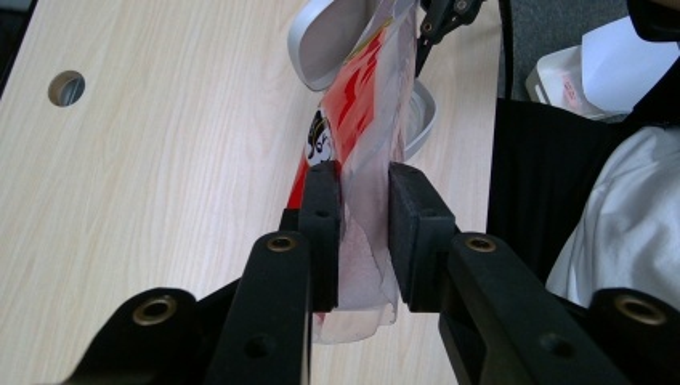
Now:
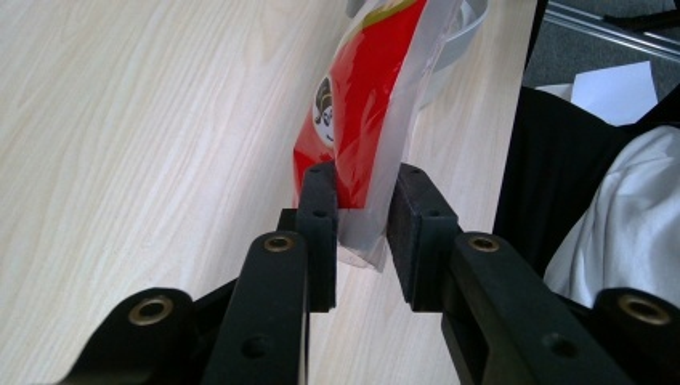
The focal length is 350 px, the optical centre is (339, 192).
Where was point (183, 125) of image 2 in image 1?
[211, 227]
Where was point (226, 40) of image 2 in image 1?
[230, 142]
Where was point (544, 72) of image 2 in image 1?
[551, 34]
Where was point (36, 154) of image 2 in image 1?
[107, 272]
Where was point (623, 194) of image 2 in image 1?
[606, 213]
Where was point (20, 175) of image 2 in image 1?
[100, 291]
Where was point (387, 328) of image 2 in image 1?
[403, 371]
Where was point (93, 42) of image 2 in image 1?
[127, 167]
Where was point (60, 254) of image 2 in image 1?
hidden
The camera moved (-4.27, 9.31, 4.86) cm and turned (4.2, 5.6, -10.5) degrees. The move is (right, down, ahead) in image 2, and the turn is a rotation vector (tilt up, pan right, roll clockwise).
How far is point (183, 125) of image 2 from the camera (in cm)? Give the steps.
Match in image 1: (211, 227)
Lens distortion: small
Without the rotation = (211, 227) rotated by (-4.2, -5.6, 10.5) degrees = (163, 227)
Disparity in y = 227 - 125 = 102 px
Pixels from centre = 227 - 192 = 35 px
Depth = (focal length × move down - pixels from centre × move ahead) / disparity = (350 × 9.31 - 35 × 4.86) / 102 = (3258.5 - 170.1) / 102 = 3088.4 / 102 = 30.3 cm
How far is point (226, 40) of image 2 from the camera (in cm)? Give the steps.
Match in image 1: (230, 142)
Lens distortion: small
Without the rotation = (230, 142) rotated by (-4.2, -5.6, 10.5) degrees = (202, 144)
Disparity in y = 144 - 40 = 104 px
Pixels from centre = 144 - 192 = -48 px
Depth = (focal length × move down - pixels from centre × move ahead) / disparity = (350 × 9.31 - (-48) × 4.86) / 104 = (3258.5 - (-233.28)) / 104 = 3491.78 / 104 = 33.6 cm
